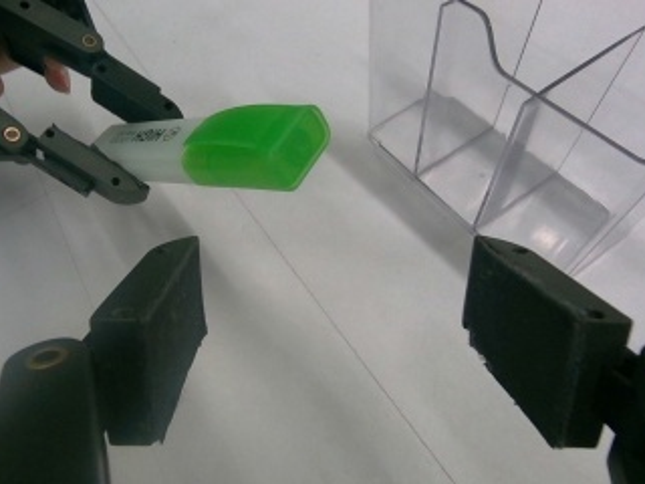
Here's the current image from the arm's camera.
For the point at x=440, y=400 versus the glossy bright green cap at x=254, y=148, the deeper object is the point at x=440, y=400.
